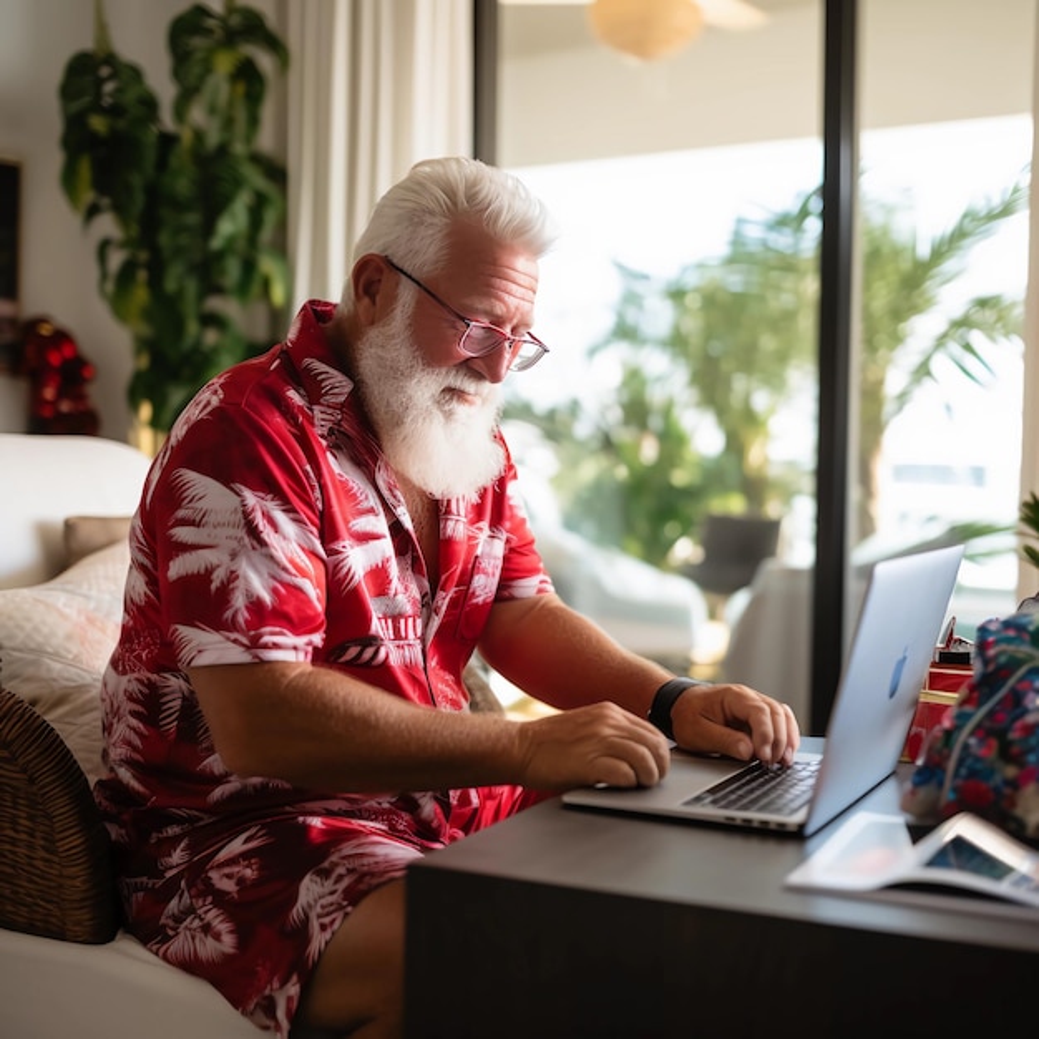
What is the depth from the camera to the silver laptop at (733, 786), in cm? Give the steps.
Edges: (607, 810), (961, 548)
Physical size across the line of sight ≈ 38.5 cm
Size in the image = √((961 − 607)² + (810 − 548)²) = 440 px
Focal length ≈ 1380 px
Depth = focal length × physical size / size in the image = 1380 × 38.5 / 440 = 120.8 cm
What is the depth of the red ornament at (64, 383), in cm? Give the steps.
Edges: (46, 317), (56, 434)
Physical size across the line of sight ≈ 33.1 cm
Size in the image = √((56 − 46)² + (434 − 317)²) = 117 px
Depth = focal length × physical size / size in the image = 1380 × 33.1 / 117 = 390.4 cm
